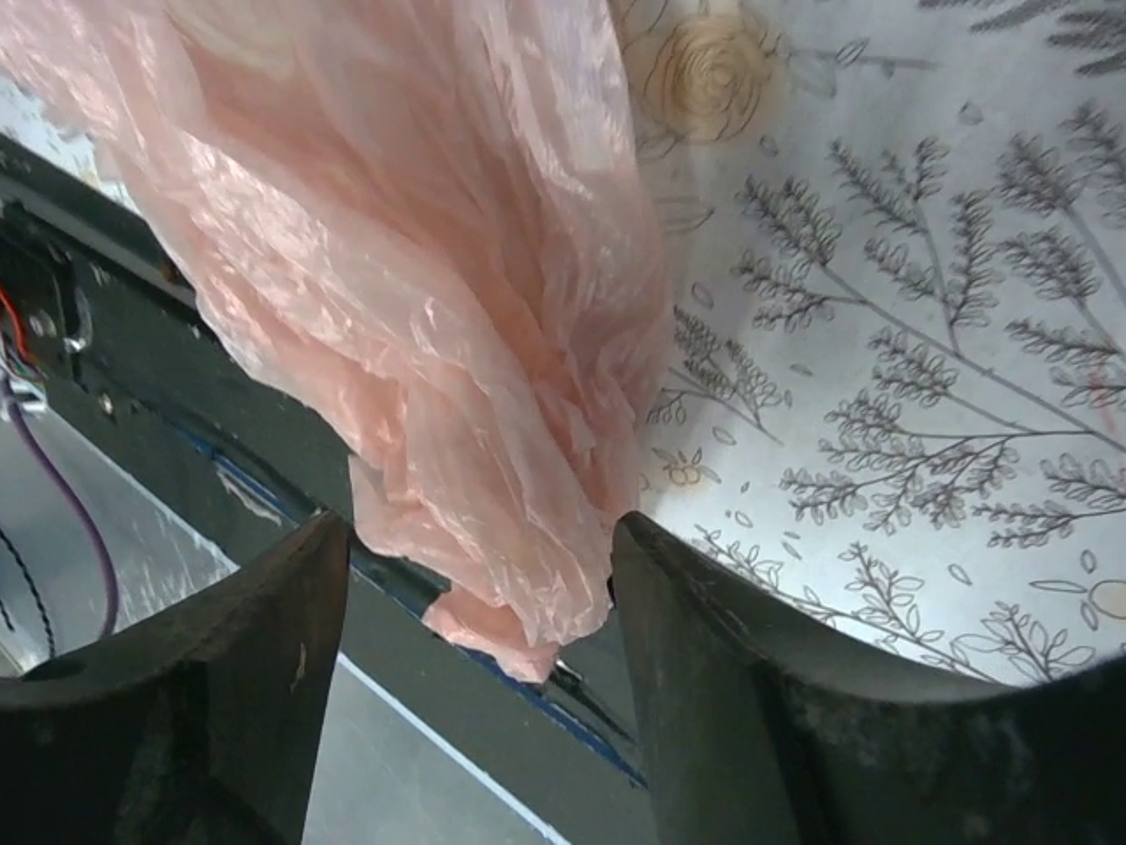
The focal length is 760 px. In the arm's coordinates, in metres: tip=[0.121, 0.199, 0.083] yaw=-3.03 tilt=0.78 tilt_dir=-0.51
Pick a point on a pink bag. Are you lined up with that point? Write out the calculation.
Pink bag: at (365, 150)
Going straight down, the gripper lands at: (568, 465)
Error right in the picture ≈ -0.053 m
Error up in the picture ≈ 0.064 m
Picture right, in the arm's axes = (cos(yaw), sin(yaw)) = (cos(-3.03), sin(-3.03)) = (-0.994, -0.111)
Picture up, in the arm's axes = (-sin(yaw), cos(yaw)) = (0.111, -0.994)
Move = error right · picture right + error up · picture up = -0.053 · (-0.994, -0.111) + 0.064 · (0.111, -0.994) = (0.060, -0.058) m
Goal = tip + move = (0.121, 0.199) + (0.060, -0.058) = (0.181, 0.141) m
Distance to move = √(0.060² + (-0.058)²) = 0.083 m
Lined up (within 0.02 m)? 0.083 ≥ 0.02, so no
